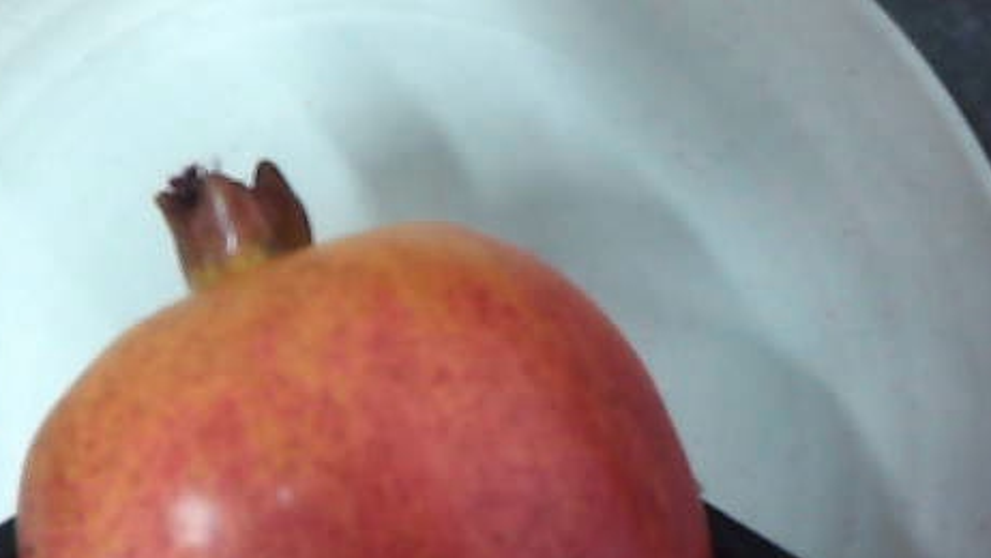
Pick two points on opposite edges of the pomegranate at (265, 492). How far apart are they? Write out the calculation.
Physical size ~ 6.7 cm
Opposite edges: (22, 492), (698, 492)
Apparent size = 698 - 22 = 676 px
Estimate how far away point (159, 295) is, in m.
0.17
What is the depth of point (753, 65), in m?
0.16
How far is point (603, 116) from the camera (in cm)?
16.1
